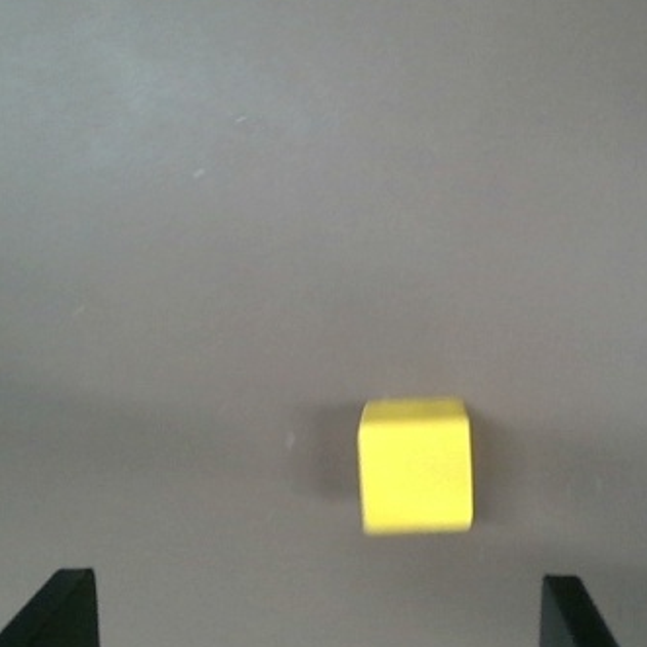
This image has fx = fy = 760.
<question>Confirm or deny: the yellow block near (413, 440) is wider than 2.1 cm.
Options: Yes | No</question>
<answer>Yes</answer>
